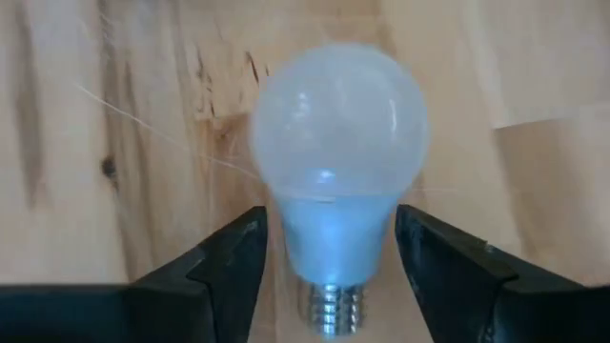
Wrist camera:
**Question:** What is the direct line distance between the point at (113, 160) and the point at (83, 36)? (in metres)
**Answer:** About 0.060 m, straight-line.

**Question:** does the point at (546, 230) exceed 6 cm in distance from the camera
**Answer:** yes

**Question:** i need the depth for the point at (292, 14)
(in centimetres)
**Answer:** Close to 14.9 cm.

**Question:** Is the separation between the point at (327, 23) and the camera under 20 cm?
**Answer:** yes

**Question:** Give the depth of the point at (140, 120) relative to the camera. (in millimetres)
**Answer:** About 136 mm from the camera.

